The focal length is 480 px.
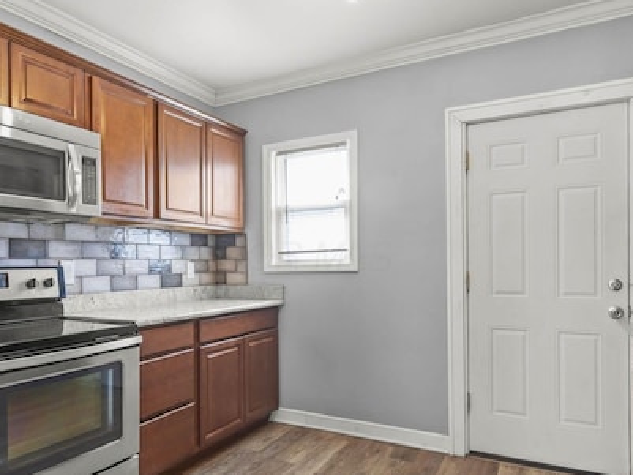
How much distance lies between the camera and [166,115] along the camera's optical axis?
2901 mm

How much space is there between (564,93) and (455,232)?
928 millimetres

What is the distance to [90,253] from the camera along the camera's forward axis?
2.75 meters

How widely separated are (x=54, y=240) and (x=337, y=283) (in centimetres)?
176

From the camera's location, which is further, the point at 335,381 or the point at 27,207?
the point at 335,381

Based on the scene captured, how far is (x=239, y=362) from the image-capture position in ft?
10.0

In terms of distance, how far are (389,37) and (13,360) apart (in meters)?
2.59

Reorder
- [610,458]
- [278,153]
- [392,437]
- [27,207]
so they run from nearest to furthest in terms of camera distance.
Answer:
1. [27,207]
2. [610,458]
3. [392,437]
4. [278,153]

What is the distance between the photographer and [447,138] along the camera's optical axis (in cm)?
299

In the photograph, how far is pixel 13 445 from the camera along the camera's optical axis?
5.43 feet

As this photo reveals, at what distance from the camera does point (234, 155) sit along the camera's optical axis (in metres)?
3.58

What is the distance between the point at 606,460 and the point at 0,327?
121 inches

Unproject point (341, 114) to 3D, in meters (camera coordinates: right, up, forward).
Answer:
(0.17, 0.84, 3.37)

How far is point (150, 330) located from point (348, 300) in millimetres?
1380

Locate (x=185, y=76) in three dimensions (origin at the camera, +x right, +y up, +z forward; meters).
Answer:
(-0.95, 1.16, 3.49)

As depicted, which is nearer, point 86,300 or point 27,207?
point 27,207

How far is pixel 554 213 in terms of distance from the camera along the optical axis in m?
2.74

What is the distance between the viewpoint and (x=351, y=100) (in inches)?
131

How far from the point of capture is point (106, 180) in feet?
8.17

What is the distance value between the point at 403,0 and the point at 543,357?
2.07 m

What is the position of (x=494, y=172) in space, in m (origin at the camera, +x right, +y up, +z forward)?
(1.03, 0.37, 2.90)

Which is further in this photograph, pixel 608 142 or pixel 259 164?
pixel 259 164

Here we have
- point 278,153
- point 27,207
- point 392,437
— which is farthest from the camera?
point 278,153
